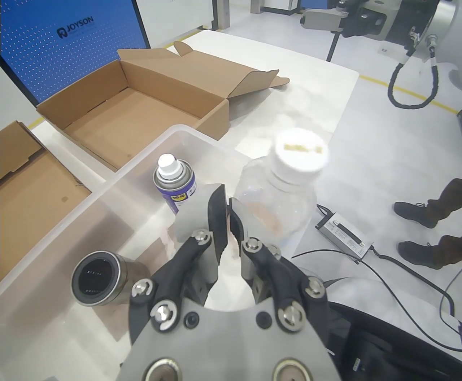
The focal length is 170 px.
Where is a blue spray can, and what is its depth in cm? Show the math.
Position in the image: (175, 183)
Endpoints: (159, 191), (191, 168)
Apparent size = √((191 − 159)² + (191 − 168)²) = 39 px
Physical size ≈ 4.0 cm
Distance = focal length × physical size ÷ apparent size = 170 × 4.0 ÷ 39 = 17.4 cm
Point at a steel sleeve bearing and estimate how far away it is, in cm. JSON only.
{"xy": [101, 278], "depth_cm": 17.4}
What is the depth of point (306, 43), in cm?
244.9
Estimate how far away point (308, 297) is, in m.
0.068
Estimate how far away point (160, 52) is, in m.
0.482
